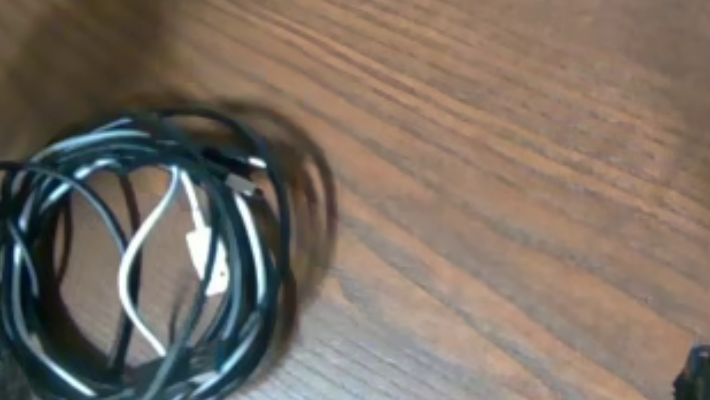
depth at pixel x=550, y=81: 27.8 cm
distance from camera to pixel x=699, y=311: 24.8 cm
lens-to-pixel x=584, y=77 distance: 27.4 cm
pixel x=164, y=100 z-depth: 33.0 cm
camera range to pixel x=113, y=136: 31.0 cm
